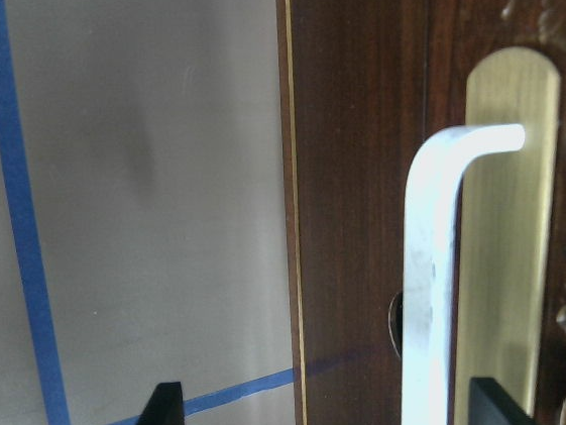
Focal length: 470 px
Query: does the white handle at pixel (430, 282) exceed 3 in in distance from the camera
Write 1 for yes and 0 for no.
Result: 1
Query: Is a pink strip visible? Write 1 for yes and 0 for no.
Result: 0
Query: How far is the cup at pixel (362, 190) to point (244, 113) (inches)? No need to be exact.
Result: not visible
